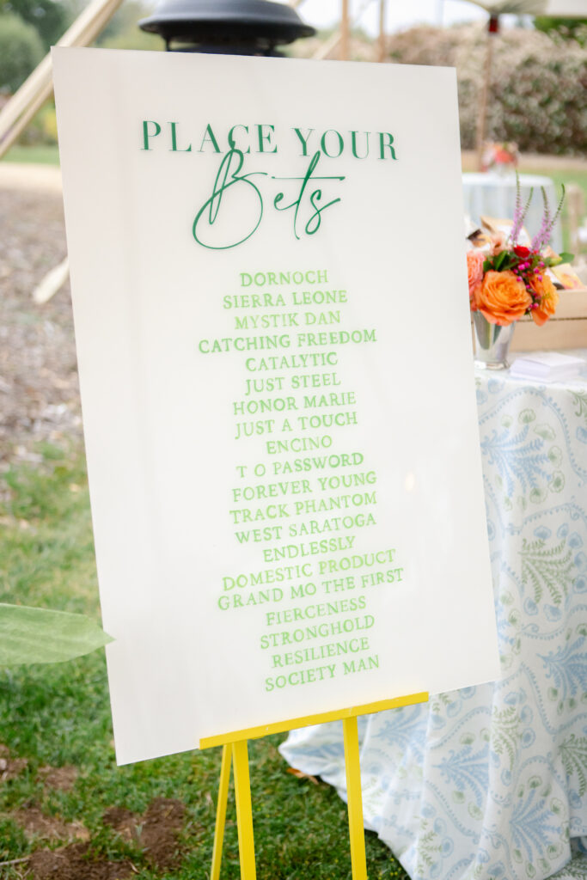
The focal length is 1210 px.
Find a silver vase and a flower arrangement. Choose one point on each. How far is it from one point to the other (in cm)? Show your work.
Silver vase: at (491, 343), depth ≈ 204.1 cm
Flower arrangement: at (516, 271), depth ≈ 199.2 cm
Gap in the image plane ≈ 11.9 cm
Depth gap = 204.1 - 199.2 = 4.9 cm
Total distance = sqrt(gap in the image plane^2 + depth gap^2) = sqrt(11.9^2 + 4.9^2) = 12.9 cm
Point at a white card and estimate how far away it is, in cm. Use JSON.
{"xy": [274, 387], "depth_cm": 167.7}
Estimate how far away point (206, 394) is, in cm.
164.6
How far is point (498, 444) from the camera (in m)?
1.937
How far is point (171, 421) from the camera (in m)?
1.633
